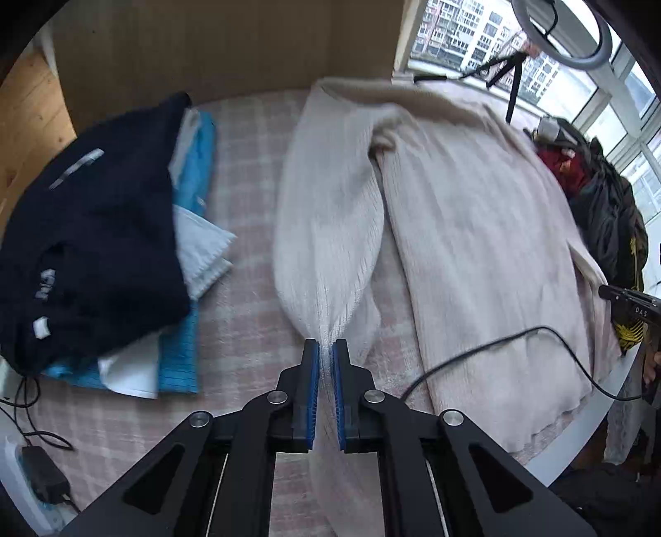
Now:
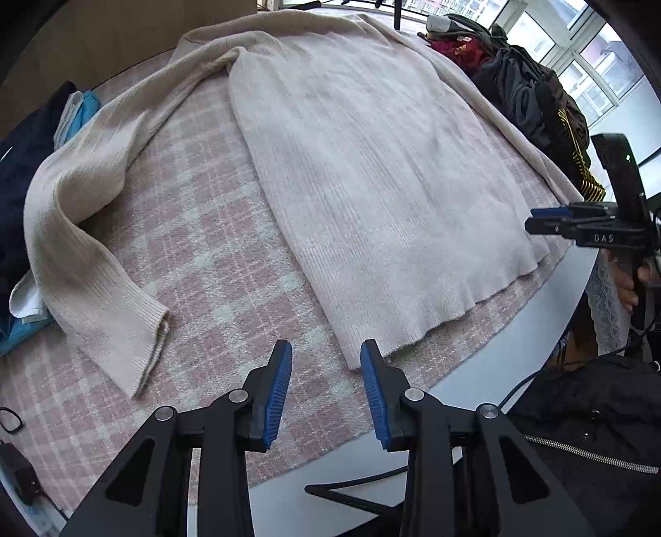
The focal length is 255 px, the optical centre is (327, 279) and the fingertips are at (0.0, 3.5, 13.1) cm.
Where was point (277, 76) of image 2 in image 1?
[431, 189]
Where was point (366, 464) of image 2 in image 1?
out of view
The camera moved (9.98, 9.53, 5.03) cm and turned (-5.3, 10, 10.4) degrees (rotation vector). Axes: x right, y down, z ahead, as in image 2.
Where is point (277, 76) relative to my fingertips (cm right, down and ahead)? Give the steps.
Match in image 1: (431, 189)
Lens distortion: too large to triangulate
Estimated depth ≈ 18.8 cm
Right of the camera ≈ -4.9 cm
Down from the camera ≈ -20.0 cm
Offset = (right, down, depth) - fingertips = (-4.9, -20.0, 18.8) - (0.0, 3.5, 13.1) = (-4.9, -23.5, 5.7) cm
If I closed now, would that point be between the fingertips? no
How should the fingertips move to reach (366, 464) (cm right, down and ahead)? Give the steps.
Match in image 1: out of view, so can't triangulate
Estimated depth ≈ 12.4 cm
Right of the camera ≈ 2.4 cm
Down from the camera ≈ 11.4 cm
Offset = (right, down, depth) - fingertips = (2.4, 11.4, 12.4) - (0.0, 3.5, 13.1) = (2.4, 7.9, -0.7) cm
If I closed now, would that point be between the fingertips? no
